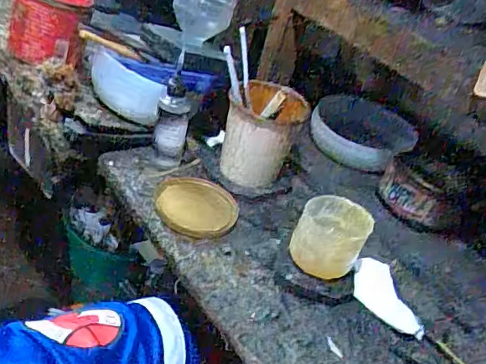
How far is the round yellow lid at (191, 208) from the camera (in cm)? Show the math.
Endpoints: (154, 208), (239, 208)
Physical size ≈ 9.8 cm
Size in pixels = 239 − 154 = 85 px
Focal length ≈ 500 px
Depth = focal length × physical size / size in pixels = 500 × 9.8 / 85 = 57.6 cm
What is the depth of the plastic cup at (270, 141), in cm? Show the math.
Endpoints: (280, 84), (230, 183)
Physical size ≈ 13.4 cm
Size in pixels = √((280 − 230)² + (183 − 84)²) = 111 px
Depth = focal length × physical size / size in pixels = 500 × 13.4 / 111 = 60.4 cm
